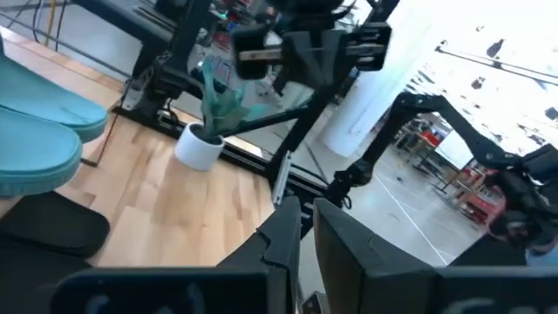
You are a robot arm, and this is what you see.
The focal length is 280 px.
Prompt: need distance the teal slides @ (35, 131) to pixel (387, 278)
Use millimeters.
Response: roughly 378 mm

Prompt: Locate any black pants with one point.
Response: I'd need a view that shows the black pants, and this one doesn't.

